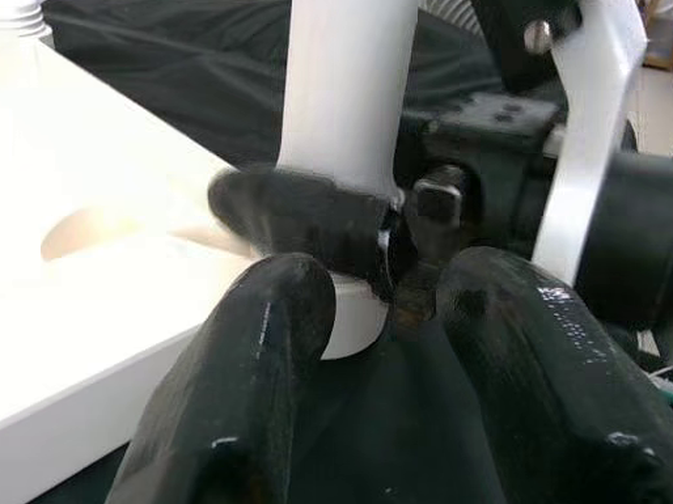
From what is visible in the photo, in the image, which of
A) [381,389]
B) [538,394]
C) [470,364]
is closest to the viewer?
[538,394]

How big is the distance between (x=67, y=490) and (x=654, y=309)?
0.162 metres

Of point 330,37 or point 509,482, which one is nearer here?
point 509,482

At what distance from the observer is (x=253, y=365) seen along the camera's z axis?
6.2 cm

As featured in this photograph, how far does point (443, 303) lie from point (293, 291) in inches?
1.31

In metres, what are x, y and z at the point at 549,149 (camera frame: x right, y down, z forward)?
(0.049, -0.023, 0.122)

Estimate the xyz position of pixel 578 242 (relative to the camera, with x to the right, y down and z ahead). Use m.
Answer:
(0.052, -0.002, 0.114)

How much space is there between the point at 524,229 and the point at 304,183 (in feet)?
0.189

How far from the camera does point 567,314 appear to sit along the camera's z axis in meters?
0.068

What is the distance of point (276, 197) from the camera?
146mm

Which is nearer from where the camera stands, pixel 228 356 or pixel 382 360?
pixel 228 356

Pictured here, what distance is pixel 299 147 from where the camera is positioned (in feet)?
0.507

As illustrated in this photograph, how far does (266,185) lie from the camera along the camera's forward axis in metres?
0.149

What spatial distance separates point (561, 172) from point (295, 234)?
68 millimetres

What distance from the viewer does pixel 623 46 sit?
0.348ft

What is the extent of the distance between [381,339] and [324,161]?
9.3cm

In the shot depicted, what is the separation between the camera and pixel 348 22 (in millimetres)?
137

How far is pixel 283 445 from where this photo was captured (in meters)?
0.066

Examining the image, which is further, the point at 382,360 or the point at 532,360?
the point at 382,360

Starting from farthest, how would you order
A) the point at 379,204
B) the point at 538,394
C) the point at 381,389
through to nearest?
the point at 381,389, the point at 379,204, the point at 538,394

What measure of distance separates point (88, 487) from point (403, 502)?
93mm

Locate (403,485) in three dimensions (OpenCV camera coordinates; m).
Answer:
(0.021, 0.074, 0.170)

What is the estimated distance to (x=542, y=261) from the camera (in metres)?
0.117
